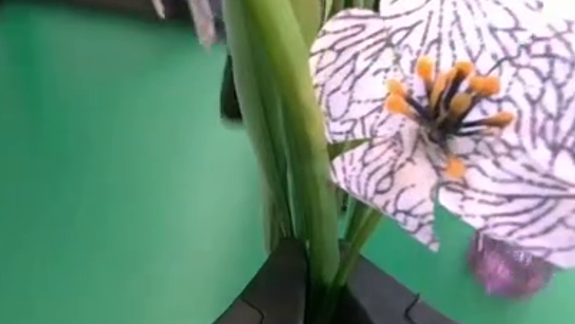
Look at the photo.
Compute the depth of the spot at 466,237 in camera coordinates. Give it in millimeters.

404

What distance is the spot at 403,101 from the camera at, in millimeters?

80

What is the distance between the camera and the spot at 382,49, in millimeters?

82

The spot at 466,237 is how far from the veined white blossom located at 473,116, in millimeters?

358

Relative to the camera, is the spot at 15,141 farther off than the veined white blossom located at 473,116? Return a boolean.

true

